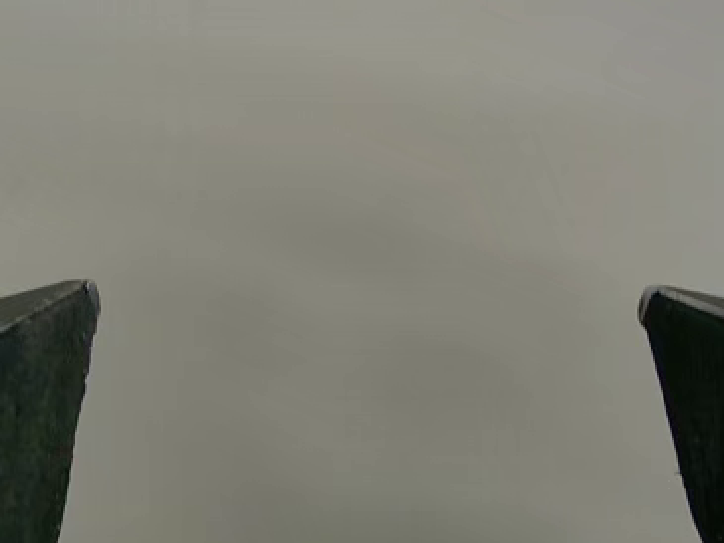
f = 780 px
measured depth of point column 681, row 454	0.089 m.
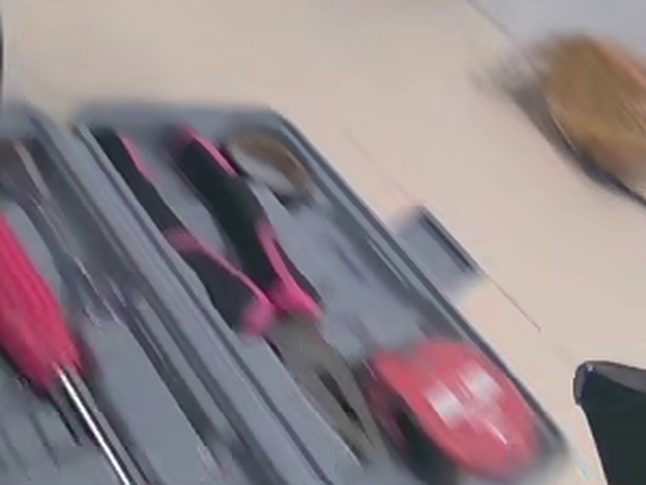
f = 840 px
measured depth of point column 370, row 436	0.264 m.
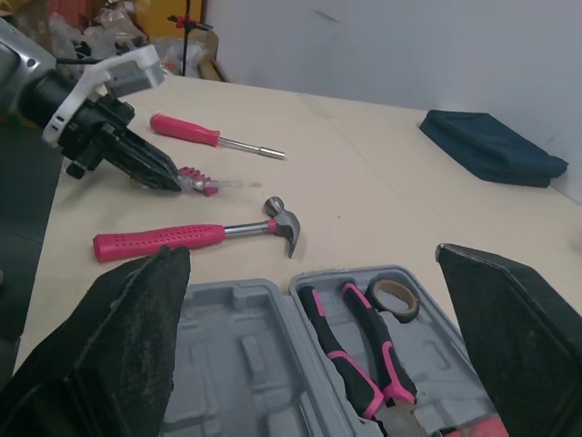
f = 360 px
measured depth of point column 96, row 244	0.271 m.
